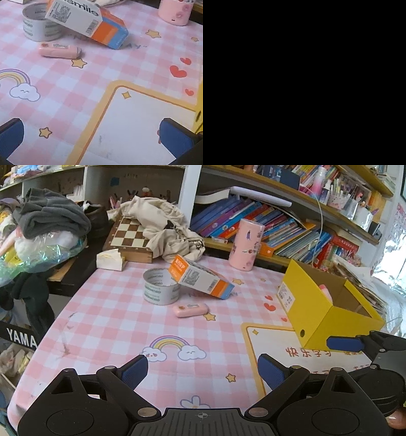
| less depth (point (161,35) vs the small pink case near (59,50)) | the small pink case near (59,50) |
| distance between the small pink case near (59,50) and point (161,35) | 24 cm |
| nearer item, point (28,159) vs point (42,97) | point (28,159) |
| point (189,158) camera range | 7 cm |
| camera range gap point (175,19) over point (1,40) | 13 cm |
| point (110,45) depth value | 39 cm |
